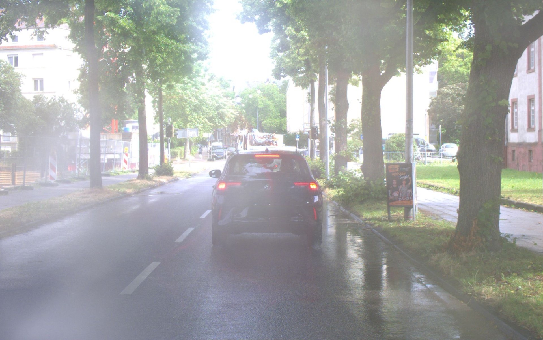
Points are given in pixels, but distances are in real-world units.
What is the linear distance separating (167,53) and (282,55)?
16915 millimetres

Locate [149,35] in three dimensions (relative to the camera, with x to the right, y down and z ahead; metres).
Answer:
(-5.28, -5.69, 42.57)

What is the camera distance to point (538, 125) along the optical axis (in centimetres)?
5549

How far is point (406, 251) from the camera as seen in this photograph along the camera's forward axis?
15.0 meters

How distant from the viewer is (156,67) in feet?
139

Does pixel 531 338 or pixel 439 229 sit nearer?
pixel 531 338

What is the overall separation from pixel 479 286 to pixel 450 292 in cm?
63

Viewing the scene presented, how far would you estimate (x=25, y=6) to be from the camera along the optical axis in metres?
30.1

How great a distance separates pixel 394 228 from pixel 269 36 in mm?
32468

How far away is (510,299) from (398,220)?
11.4 metres

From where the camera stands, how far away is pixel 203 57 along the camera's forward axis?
44635 mm

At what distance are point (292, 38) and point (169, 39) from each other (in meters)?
8.26

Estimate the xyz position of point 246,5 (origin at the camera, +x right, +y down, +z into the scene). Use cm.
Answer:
(-115, -800, 4864)

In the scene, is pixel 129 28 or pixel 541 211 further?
pixel 129 28

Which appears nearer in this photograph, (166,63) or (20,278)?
(20,278)

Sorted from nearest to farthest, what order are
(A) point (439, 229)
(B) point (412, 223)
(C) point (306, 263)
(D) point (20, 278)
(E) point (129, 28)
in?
(D) point (20, 278) → (C) point (306, 263) → (A) point (439, 229) → (B) point (412, 223) → (E) point (129, 28)

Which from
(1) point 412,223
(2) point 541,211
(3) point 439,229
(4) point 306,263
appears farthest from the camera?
(2) point 541,211

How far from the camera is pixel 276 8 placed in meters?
47.5

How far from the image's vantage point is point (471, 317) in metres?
9.14

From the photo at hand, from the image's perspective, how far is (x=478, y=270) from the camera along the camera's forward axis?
11.7 meters

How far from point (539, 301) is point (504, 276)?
65.2 inches

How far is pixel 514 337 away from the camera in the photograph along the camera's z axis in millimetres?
8035

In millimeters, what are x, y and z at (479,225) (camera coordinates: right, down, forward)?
(2707, 759, 12515)
